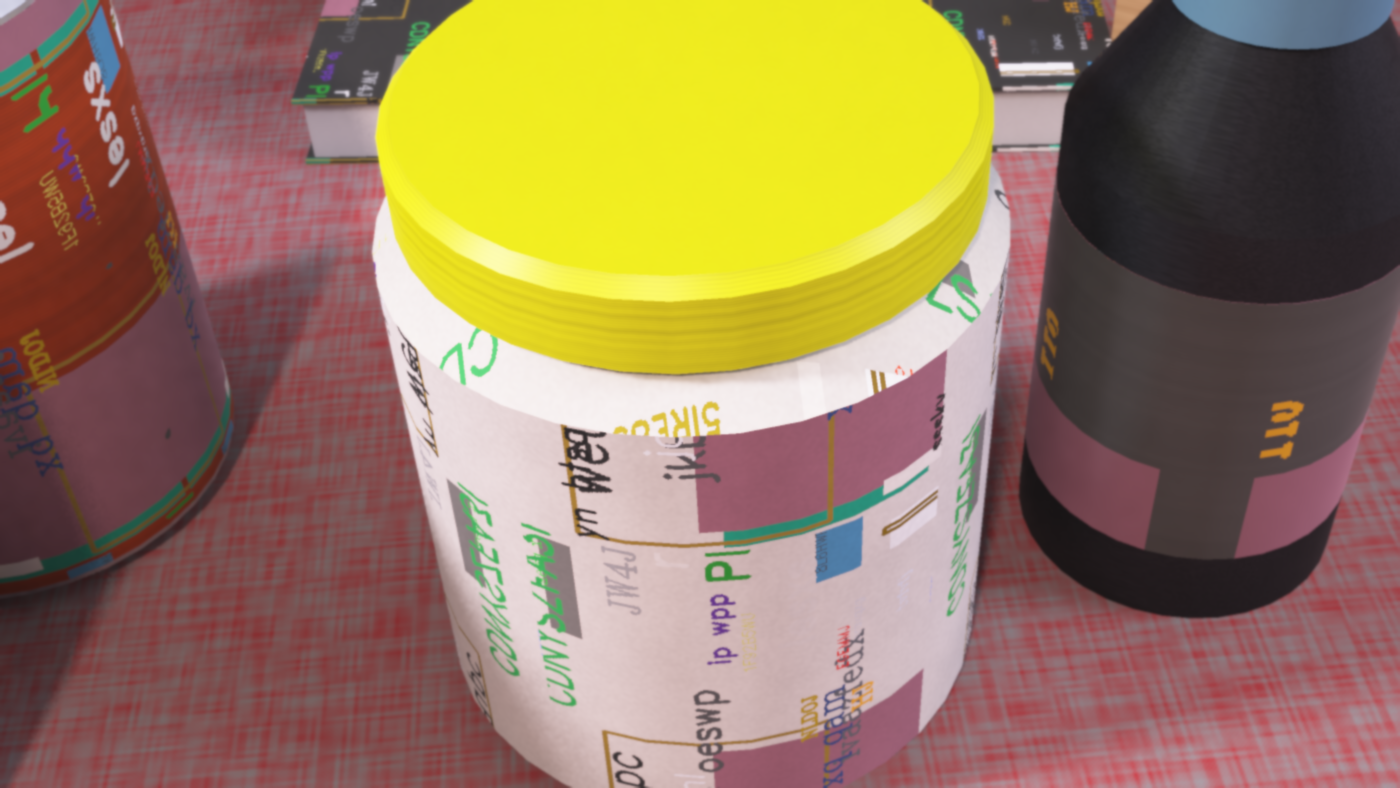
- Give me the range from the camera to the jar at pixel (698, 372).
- roughly 20.4 centimeters
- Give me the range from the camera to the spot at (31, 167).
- roughly 25.6 centimeters
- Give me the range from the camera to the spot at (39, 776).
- roughly 27.8 centimeters
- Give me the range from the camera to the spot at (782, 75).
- roughly 22.4 centimeters
